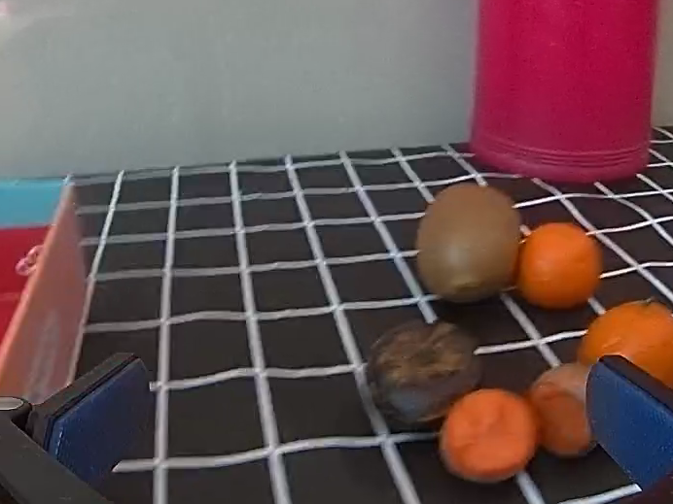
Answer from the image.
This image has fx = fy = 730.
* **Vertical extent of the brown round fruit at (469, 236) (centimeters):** 4
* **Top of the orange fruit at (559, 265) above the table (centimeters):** 3
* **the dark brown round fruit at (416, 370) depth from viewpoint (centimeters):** 24
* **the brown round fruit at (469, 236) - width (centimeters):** 5
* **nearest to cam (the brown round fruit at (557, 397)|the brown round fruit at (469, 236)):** brown round fruit at (557, 397)
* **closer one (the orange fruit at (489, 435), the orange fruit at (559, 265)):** orange fruit at (489, 435)
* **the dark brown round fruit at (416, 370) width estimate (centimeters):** 4
